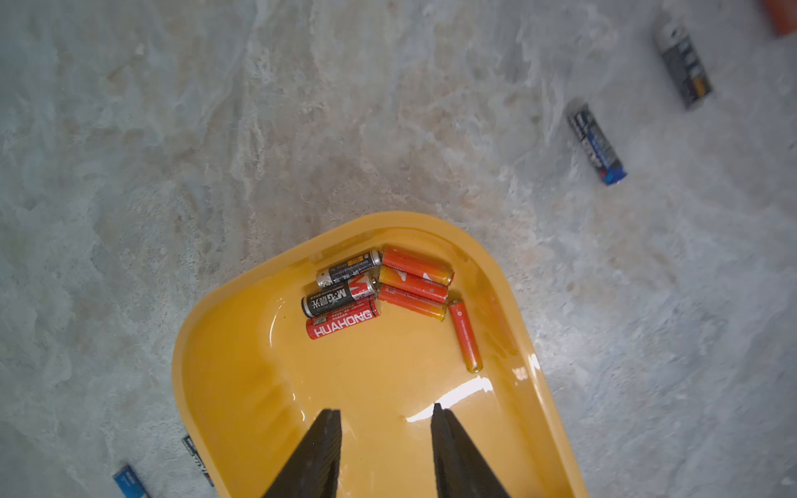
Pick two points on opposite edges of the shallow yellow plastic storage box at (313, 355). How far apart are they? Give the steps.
Real span ≈ 15.7 cm
Opposite edges: (174, 355), (535, 355)
Apparent span = 535 − 174 = 361 px
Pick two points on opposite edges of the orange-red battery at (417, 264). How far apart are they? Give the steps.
Real span ≈ 4.3 cm
Opposite edges: (383, 253), (453, 276)
Apparent span = √((453 − 383)² + (276 − 253)²) = 74 px
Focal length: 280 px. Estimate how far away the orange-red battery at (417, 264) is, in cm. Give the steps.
Depth = focal length × real span ÷ apparent span = 280 × 4.3 ÷ 74 = 16.3 cm
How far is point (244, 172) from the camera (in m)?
0.178
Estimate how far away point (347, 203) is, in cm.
17.4
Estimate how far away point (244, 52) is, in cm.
16.5
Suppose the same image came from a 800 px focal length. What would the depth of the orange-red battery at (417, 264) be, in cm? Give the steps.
Depth = focal length × real span ÷ apparent span = 800 × 4.3 ÷ 74 = 46.5 cm
